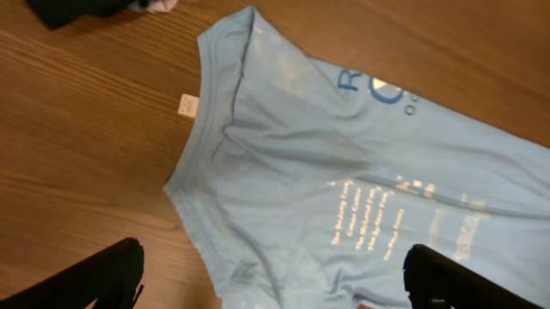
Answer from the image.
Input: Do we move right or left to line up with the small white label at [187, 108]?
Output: Left
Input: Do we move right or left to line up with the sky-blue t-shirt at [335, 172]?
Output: Right
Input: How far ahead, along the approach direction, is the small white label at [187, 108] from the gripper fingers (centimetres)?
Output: 28.3 cm
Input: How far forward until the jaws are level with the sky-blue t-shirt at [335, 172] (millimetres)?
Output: 276 mm
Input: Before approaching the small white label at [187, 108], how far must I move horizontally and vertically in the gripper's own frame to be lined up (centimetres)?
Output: Left: 11.5 cm, down: 3.3 cm
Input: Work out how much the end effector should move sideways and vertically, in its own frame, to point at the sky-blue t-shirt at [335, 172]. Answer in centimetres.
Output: Right: 8.5 cm, down: 12.4 cm
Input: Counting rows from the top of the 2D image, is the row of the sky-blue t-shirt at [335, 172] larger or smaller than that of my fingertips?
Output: Smaller
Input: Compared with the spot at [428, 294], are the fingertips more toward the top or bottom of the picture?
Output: Top
